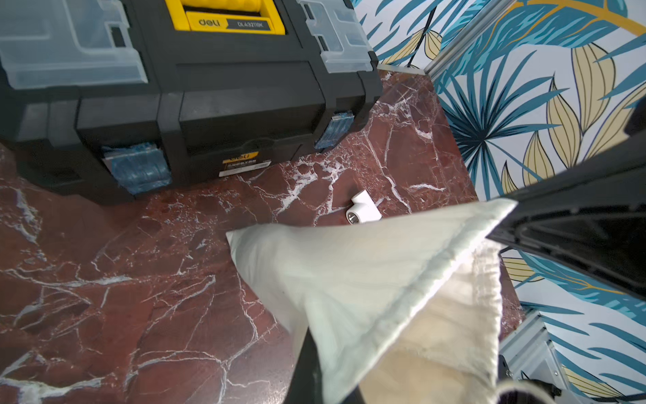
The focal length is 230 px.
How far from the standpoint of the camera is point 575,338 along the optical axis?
0.582 metres

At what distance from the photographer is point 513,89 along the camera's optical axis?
606 mm

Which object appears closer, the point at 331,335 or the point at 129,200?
the point at 331,335

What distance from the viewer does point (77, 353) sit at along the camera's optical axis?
25.7 centimetres

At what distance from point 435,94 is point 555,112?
0.293m

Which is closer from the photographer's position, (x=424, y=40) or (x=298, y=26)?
(x=298, y=26)

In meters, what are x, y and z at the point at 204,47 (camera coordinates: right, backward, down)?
(-0.118, -0.227, -0.144)

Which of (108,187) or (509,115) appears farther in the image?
(509,115)

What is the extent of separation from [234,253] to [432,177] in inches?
20.34

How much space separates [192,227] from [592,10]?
0.864m

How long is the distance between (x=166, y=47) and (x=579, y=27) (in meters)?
0.781

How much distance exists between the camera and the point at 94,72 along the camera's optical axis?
0.179 meters

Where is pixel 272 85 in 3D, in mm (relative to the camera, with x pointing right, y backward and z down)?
(-56, -253, -121)

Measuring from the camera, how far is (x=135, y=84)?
0.629ft

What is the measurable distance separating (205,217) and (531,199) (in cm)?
37.0

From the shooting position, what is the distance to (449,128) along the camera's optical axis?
71.2 centimetres

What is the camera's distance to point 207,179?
1.150 ft

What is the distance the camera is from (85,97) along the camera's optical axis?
17.5 centimetres

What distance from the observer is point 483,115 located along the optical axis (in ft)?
2.222

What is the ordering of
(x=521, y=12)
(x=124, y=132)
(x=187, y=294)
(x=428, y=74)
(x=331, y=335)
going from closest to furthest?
(x=331, y=335) < (x=124, y=132) < (x=187, y=294) < (x=521, y=12) < (x=428, y=74)

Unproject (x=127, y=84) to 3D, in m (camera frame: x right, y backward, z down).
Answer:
(-0.162, -0.189, -0.091)

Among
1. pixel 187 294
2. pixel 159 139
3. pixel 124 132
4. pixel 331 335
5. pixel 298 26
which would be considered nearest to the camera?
pixel 331 335

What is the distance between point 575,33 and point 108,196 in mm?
897
